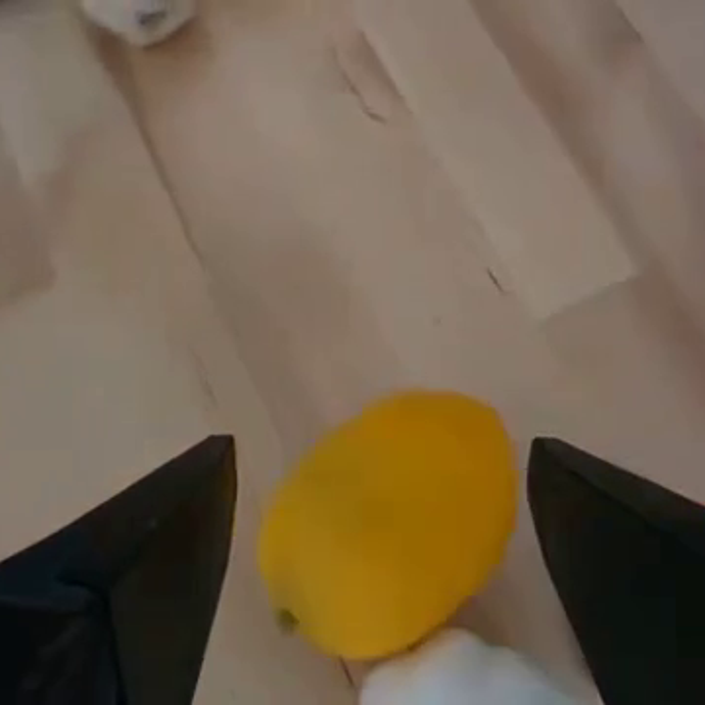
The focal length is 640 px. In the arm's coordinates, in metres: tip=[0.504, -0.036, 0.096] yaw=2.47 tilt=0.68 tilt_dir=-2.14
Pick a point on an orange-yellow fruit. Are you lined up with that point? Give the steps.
Orange-yellow fruit: pixel (390, 517)
Where the gripper would land if lowered straight down: (395, 496)
Error right in the picture ~ -0.001 m
Error up in the picture ~ -0.005 m
Picture right, in the arm's axes = (cos(yaw), sin(yaw)) = (cos(2.47), sin(2.47)) = (-0.783, 0.622)
Picture up, in the arm's axes = (-sin(yaw), cos(yaw)) = (-0.622, -0.783)
Move = error right * picture right + error up * picture up = -0.001 * (-0.783, 0.622) + (-0.005) * (-0.622, -0.783) = (0.004, 0.003) m
New position = tip + move = (0.504, -0.036) + (0.004, 0.003) = (0.508, -0.033) m
Length of the move = sqrt(0.004**2 + 0.003**2) = 0.005 m
Lined up (within 0.02 m)? 0.005 < 0.02, so yes
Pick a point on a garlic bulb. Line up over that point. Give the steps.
Garlic bulb: pixel (459, 674)
Where the gripper would land if lowered straight down: (395, 496)
Error right in the picture ~ 0.014 m
Error up in the picture ~ -0.040 m
Picture right, in the arm's axes = (cos(yaw), sin(yaw)) = (cos(2.47), sin(2.47)) = (-0.783, 0.622)
Picture up, in the arm's axes = (-sin(yaw), cos(yaw)) = (-0.622, -0.783)
Move = error right * picture right + error up * picture up = 0.014 * (-0.783, 0.622) + (-0.040) * (-0.622, -0.783) = (0.014, 0.040) m
New position = tip + move = (0.504, -0.036) + (0.014, 0.040) = (0.518, 0.004) m
Length of the move = sqrt(0.014**2 + 0.040**2) = 0.042 m
Already lined up (within 0.02 m)? 0.042 >= 0.02, so no
